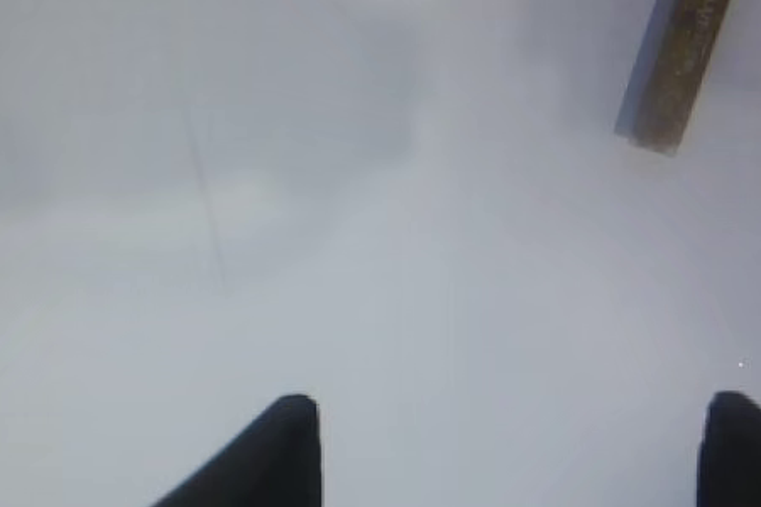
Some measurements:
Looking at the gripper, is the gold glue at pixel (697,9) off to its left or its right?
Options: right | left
right
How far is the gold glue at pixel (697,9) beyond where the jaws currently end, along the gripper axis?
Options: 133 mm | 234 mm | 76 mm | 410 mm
133 mm
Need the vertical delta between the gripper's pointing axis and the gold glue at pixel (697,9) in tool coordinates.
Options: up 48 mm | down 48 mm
up 48 mm
